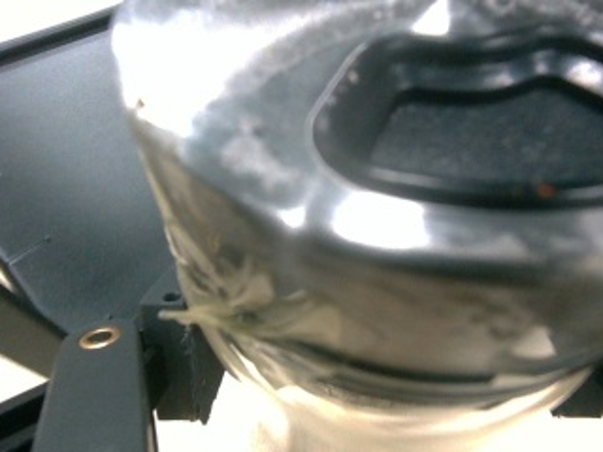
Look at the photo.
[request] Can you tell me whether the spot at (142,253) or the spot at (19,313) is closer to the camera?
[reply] spot at (19,313)
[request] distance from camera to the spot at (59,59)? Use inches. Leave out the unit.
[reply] 9.5
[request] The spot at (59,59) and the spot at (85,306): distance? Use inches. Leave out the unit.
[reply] 6.6
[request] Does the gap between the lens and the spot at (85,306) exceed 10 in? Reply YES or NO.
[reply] NO
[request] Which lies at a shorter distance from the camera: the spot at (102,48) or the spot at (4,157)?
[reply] spot at (4,157)
